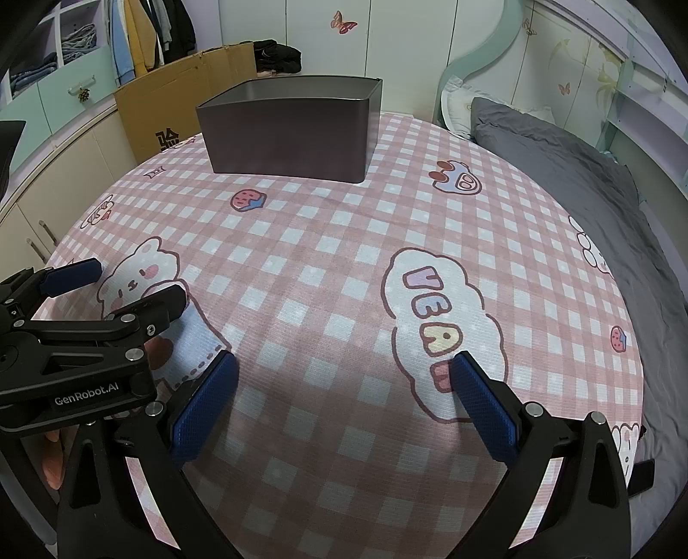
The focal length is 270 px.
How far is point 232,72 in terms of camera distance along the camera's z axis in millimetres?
589

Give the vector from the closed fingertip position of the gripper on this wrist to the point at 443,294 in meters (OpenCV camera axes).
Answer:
(0.052, -0.029, 0.005)

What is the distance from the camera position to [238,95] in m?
0.204

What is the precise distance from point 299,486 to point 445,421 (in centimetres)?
6.5

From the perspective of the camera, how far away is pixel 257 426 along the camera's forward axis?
94 millimetres

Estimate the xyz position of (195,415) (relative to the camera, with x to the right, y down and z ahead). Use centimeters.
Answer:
(-4.7, 4.3, 6.6)

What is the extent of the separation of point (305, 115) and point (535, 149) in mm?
1042

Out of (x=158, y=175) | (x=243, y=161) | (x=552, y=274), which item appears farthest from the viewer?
(x=158, y=175)

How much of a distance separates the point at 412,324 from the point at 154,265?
0.539 feet

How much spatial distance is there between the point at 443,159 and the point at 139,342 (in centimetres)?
26.6

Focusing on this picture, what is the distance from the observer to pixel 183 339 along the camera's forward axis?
117 millimetres

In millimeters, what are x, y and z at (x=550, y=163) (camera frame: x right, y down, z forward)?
(762, -428, 686)

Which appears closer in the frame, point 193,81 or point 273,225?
point 273,225

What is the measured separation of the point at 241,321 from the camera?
12.4 cm

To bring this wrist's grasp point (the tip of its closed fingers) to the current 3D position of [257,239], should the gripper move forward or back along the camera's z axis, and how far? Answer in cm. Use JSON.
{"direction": "forward", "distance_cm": 2.9}

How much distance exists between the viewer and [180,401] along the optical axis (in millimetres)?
66

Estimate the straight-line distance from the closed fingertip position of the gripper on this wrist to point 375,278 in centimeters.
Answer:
4.2

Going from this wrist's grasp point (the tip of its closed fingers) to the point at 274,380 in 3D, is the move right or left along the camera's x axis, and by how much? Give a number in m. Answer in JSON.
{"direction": "left", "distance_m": 0.031}

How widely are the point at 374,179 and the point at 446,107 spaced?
114.9 cm

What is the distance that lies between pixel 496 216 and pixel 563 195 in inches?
28.24

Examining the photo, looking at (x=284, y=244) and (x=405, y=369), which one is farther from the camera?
(x=284, y=244)

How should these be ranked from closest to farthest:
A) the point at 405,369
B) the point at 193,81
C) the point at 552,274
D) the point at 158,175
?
the point at 405,369
the point at 552,274
the point at 158,175
the point at 193,81

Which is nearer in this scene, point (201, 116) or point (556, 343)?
point (556, 343)

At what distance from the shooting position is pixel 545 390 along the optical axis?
0.323ft

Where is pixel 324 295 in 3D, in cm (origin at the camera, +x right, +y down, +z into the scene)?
(-0.9, 0.8, 13.4)

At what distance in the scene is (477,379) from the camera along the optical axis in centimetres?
8.4

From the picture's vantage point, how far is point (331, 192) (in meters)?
0.187
